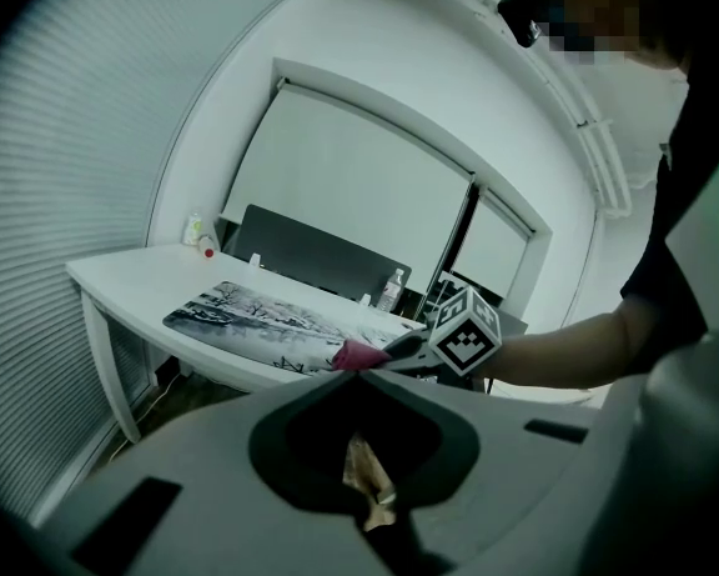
The distance from the camera to point column 264, row 266 exceeds that to point column 491, row 317 by 56.8 cm.
The distance from the camera to point column 260, row 158 exceeds that to point column 196, row 332 by 51.1 cm.
The distance from the camera to point column 317, row 145 exceeds that to point column 459, row 314 by 62.1 cm.
The estimated depth of point column 425, row 295 from the camera is 119.6 cm.
